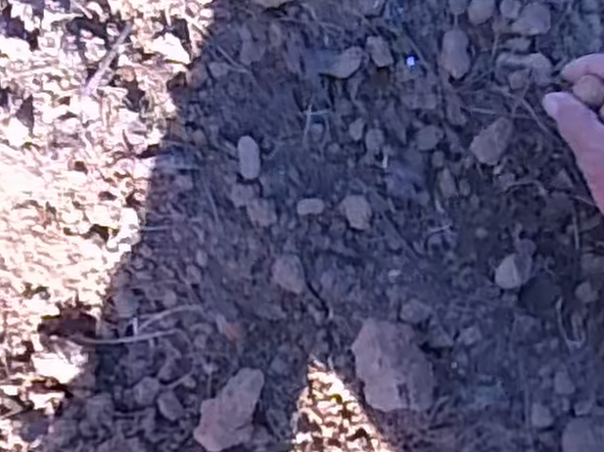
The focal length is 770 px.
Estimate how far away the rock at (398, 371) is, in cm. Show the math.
Opposite edges: (387, 320), (387, 412)
True span ≈ 4.8 cm
Span in pixels = 412 − 320 = 92 px
Depth = focal length × true span / span in pixels = 770 × 4.8 / 92 = 40.2 cm
